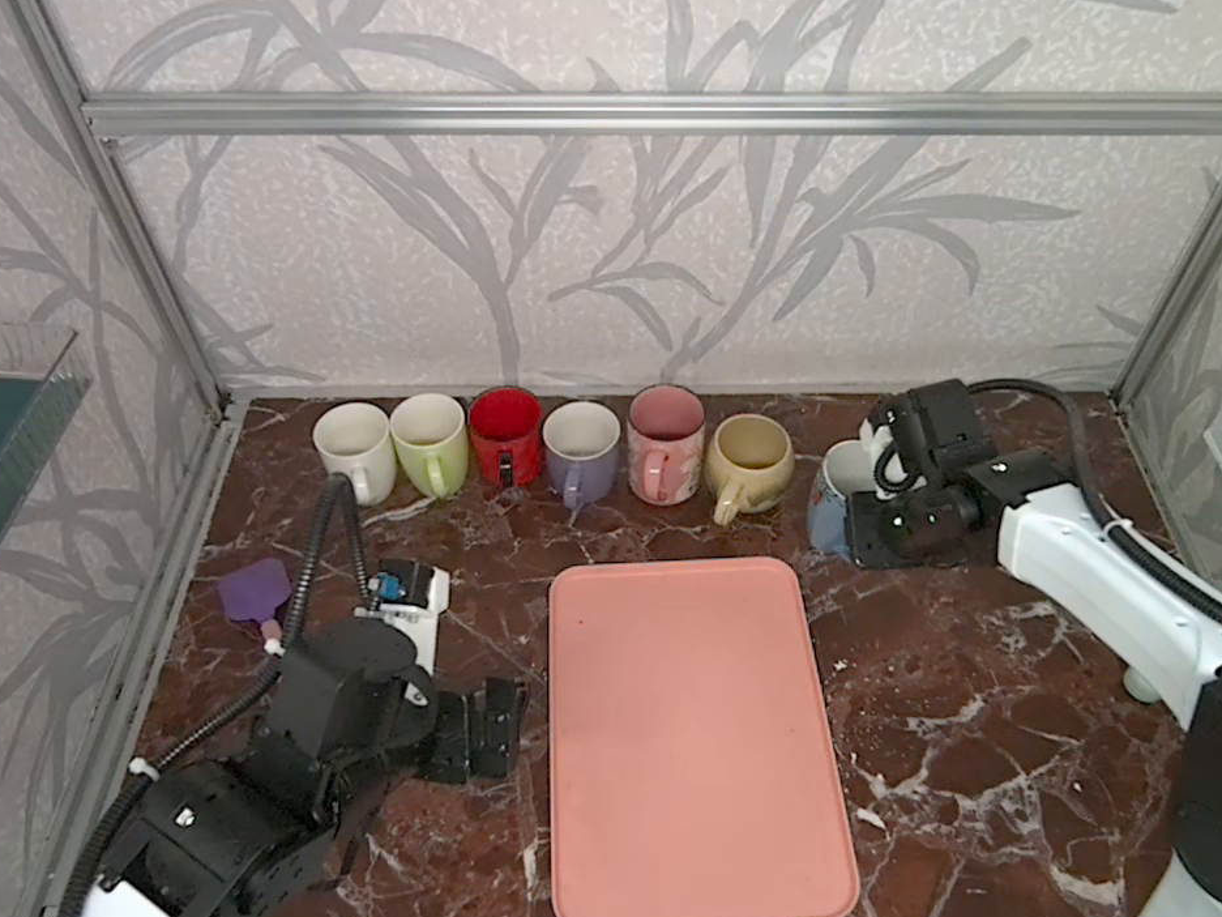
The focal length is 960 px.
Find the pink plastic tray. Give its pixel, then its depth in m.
(689, 740), 0.932 m
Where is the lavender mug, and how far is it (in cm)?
(582, 439), 112.3 cm
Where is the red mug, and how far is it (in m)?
(507, 423), 1.098 m
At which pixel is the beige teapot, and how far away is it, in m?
(748, 456), 1.108 m
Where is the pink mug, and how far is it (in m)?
(665, 436), 1.031 m
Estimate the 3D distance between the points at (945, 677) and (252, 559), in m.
0.766
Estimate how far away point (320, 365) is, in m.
1.244
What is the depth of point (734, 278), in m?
1.157
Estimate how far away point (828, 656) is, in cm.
100.1
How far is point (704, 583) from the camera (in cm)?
106.3
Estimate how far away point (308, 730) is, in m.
0.504
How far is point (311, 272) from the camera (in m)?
1.140
